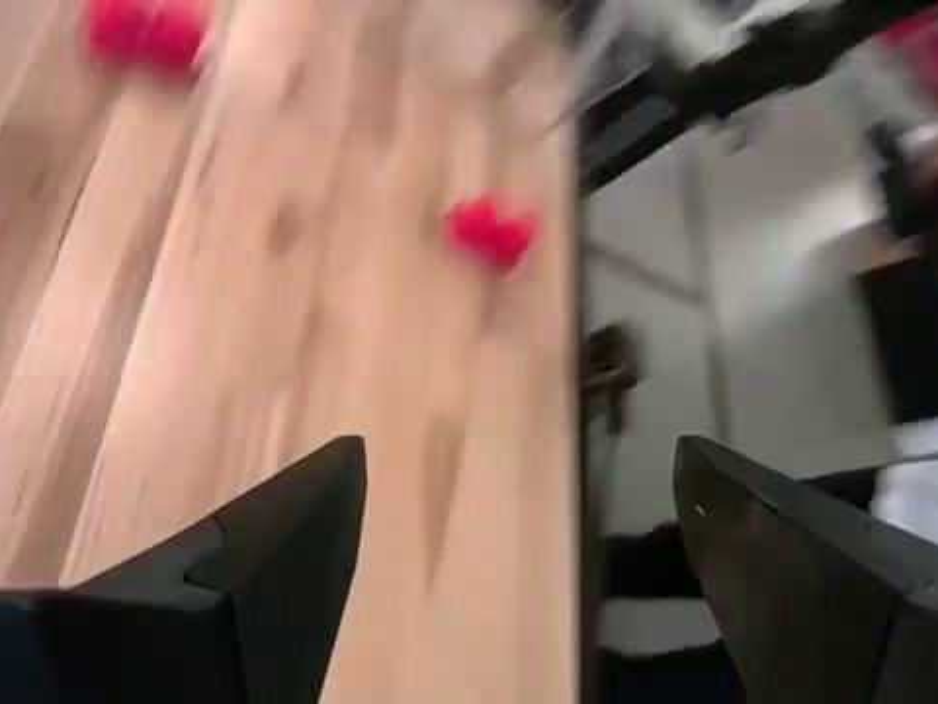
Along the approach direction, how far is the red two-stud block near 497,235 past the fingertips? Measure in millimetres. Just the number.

390

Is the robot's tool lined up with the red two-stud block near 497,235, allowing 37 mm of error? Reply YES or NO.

YES

